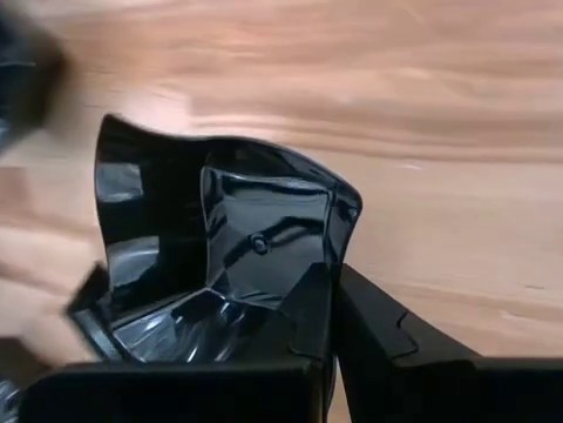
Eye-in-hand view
### In this picture, how far from the camera is the wooden table near (x=479, y=154), in m? No need to be exact. Digits only.
0.13

### In this picture, how far from the camera is the glossy black mini plate near (x=233, y=252), in m? No need to be exact. Digits only.
0.14

### In this picture, how far from the camera is the spot at (x=175, y=289), in m? No need to be exact. Digits only.
0.15

### In this picture, how far from the camera is the spot at (x=535, y=287), in m? No need to be exact. Digits only.
0.13

### In this picture, how far from the camera is the spot at (x=550, y=44), in m? No need to be exact. Digits only.
0.11

### In this picture, how far from the camera is the spot at (x=353, y=253), in m? No need to be exact. Digits only.
0.16

### Camera-to-spot at (x=285, y=107) range, in m? No need to be exact. Digits only.
0.16

